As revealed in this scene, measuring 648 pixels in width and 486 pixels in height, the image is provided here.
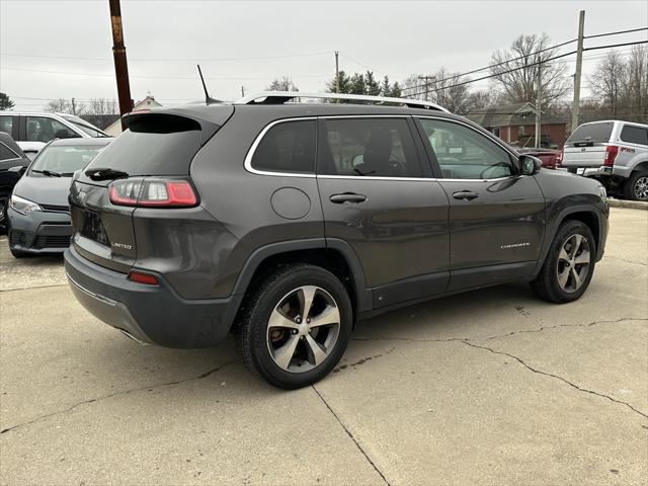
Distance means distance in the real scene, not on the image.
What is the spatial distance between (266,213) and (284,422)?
114 cm

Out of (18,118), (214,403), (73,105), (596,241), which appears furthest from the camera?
(73,105)

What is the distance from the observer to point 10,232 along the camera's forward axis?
647 cm

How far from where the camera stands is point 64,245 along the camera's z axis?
6.38m

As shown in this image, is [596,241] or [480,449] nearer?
[480,449]

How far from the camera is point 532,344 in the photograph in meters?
3.86

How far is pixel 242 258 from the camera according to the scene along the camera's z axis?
9.39 ft

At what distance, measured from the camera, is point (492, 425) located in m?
2.80

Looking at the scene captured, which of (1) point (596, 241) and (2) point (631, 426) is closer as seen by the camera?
(2) point (631, 426)

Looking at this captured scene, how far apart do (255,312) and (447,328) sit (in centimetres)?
188

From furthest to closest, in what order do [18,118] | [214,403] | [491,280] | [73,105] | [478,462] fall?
[73,105], [18,118], [491,280], [214,403], [478,462]

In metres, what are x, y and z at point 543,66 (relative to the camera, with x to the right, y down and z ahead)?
(22.06, -17.78, 53.03)

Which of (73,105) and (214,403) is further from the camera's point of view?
(73,105)

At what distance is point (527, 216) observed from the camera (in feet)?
13.9

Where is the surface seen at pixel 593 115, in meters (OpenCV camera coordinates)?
(30.02, -14.14, 58.62)

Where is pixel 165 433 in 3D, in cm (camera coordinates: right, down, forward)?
(-83, 100, 275)

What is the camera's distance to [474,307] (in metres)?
4.73

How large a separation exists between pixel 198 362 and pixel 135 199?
135cm

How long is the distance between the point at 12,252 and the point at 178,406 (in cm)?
479

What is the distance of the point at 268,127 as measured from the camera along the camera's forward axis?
310 centimetres

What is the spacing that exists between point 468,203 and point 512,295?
1635 mm

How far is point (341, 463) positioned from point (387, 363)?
1140 millimetres

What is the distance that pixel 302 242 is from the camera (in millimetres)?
3047
